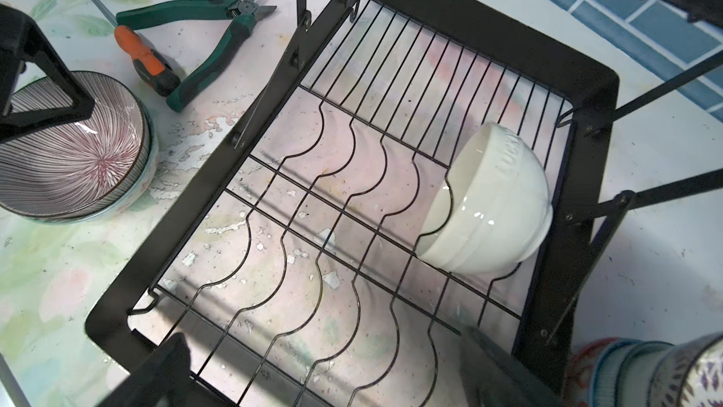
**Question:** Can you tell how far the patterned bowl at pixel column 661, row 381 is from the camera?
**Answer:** 14.9 cm.

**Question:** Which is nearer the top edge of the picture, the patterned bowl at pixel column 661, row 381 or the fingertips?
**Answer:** The fingertips.

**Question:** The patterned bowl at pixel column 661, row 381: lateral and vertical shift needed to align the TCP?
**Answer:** 17.7 cm to the right; 6.8 cm down.

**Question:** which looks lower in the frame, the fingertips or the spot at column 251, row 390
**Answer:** The spot at column 251, row 390.

